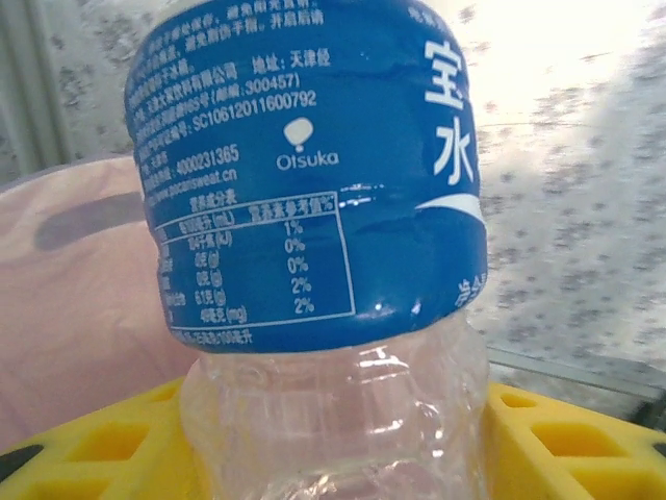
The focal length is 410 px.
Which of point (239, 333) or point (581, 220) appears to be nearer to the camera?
point (239, 333)

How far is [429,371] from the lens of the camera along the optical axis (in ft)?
0.23

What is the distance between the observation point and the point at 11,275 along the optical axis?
0.23 metres

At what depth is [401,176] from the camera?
0.210 ft

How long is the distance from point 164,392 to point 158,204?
0.130 feet

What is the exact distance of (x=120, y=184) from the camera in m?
0.26

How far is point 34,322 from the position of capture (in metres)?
0.26

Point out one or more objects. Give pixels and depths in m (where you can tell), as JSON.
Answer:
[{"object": "clear plastic bottle", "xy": [313, 176]}, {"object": "pale pink bin", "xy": [73, 271], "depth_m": 0.269}]

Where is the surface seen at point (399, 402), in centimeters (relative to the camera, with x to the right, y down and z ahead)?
(1.0, 2.4, 6.6)

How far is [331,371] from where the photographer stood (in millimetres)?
64

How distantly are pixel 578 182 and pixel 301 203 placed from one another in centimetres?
46.4

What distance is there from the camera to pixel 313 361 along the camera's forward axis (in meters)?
0.06

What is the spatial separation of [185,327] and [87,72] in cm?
43.5

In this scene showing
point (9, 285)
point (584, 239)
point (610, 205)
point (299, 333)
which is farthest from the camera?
point (584, 239)

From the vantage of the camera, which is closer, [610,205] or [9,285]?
[9,285]

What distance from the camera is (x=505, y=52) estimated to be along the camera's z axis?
354mm

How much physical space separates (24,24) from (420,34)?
1.435ft

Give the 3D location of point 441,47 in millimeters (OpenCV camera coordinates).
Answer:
(18, -35, 70)
